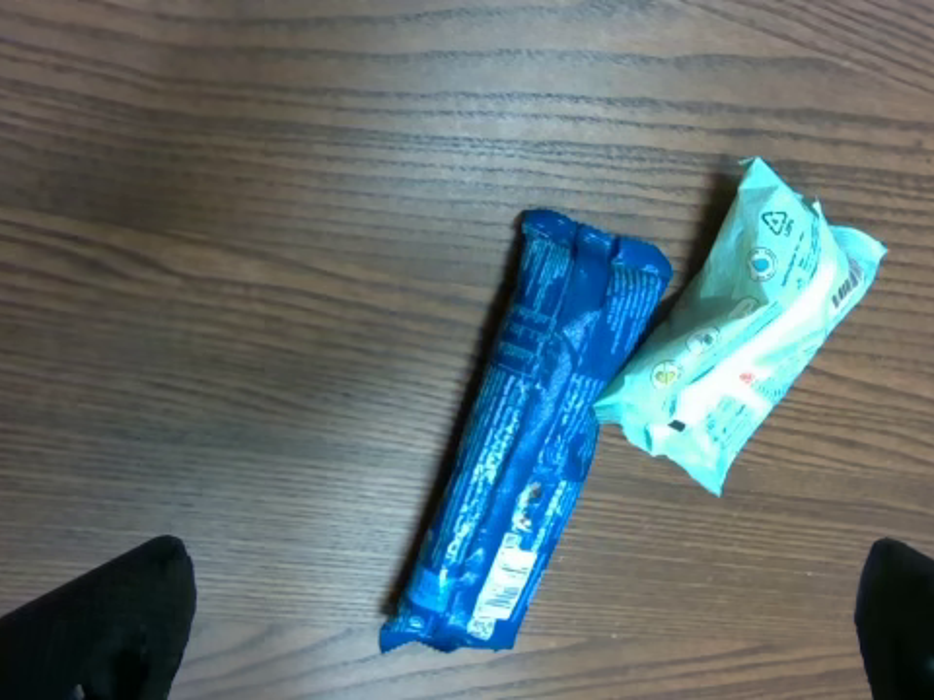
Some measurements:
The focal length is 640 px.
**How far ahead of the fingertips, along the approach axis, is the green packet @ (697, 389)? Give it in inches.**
approximately 5.7 inches

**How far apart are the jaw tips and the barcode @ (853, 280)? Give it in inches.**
approximately 8.4 inches

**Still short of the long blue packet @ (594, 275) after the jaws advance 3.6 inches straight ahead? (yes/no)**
yes

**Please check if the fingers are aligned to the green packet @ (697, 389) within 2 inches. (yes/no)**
no

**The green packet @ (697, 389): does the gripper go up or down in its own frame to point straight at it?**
down

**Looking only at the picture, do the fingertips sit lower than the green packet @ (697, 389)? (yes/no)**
yes

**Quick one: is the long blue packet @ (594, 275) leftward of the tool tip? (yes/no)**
no

